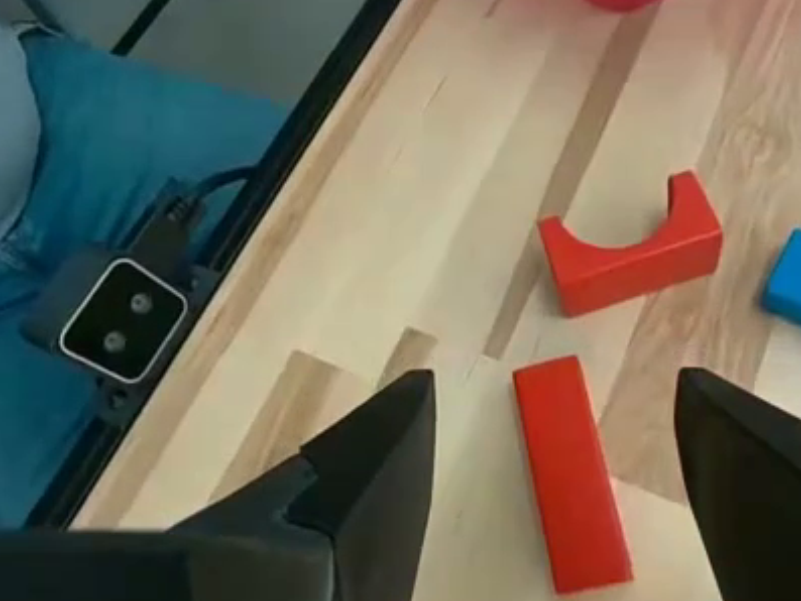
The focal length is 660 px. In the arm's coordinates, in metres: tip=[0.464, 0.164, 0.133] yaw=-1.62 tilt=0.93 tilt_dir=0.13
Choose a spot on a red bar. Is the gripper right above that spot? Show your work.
Red bar: pixel (571, 470)
Going straight down, the gripper lands at: (608, 533)
Error right in the picture ≈ -0.010 m
Error up in the picture ≈ 0.021 m
Picture right, in the arm's axes = (cos(yaw), sin(yaw)) = (cos(-1.62), sin(-1.62)) = (-0.049, -0.999)
Picture up, in the arm's axes = (-sin(yaw), cos(yaw)) = (0.999, -0.049)
Move = error right × picture right + error up × picture up = -0.010 × (-0.049, -0.999) + 0.021 × (0.999, -0.049) = (0.021, 0.009) m
Target = tip + move = (0.464, 0.164) + (0.021, 0.009) = (0.485, 0.173) m
Length of the move = √(0.021² + 0.009²) = 0.023 m
Lined up (within 0.02 m)? 0.023 ≥ 0.02, so no
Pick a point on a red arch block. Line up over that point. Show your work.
Red arch block: pixel (628, 257)
Going straight down, the gripper lands at: (608, 533)
Error right in the picture ≈ 0.017 m
Error up in the picture ≈ 0.088 m
Picture right, in the arm's axes = (cos(yaw), sin(yaw)) = (cos(-1.62), sin(-1.62)) = (-0.049, -0.999)
Picture up, in the arm's axes = (-sin(yaw), cos(yaw)) = (0.999, -0.049)
Move = error right × picture right + error up × picture up = 0.017 × (-0.049, -0.999) + 0.088 × (0.999, -0.049) = (0.087, -0.021) m
Target = tip + move = (0.464, 0.164) + (0.087, -0.021) = (0.551, 0.143) m
Length of the move = √(0.087² + (-0.021)²) = 0.089 m
Lined up before the move (within 0.02 m)? 0.089 ≥ 0.02, so no
